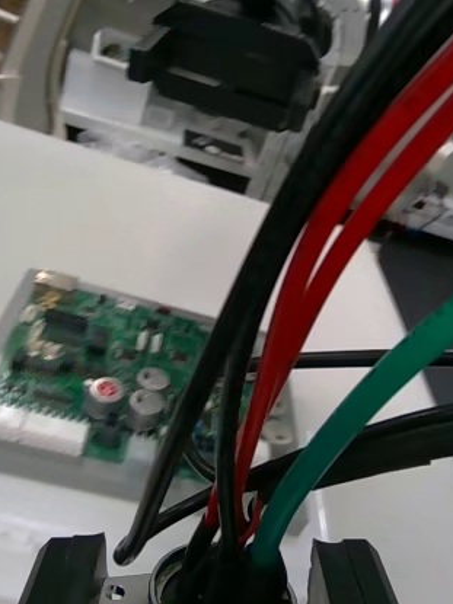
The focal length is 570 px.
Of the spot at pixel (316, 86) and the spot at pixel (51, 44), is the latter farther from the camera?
yes
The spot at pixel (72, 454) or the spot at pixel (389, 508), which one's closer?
the spot at pixel (72, 454)
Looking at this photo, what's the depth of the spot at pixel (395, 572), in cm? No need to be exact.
approximately 47 cm
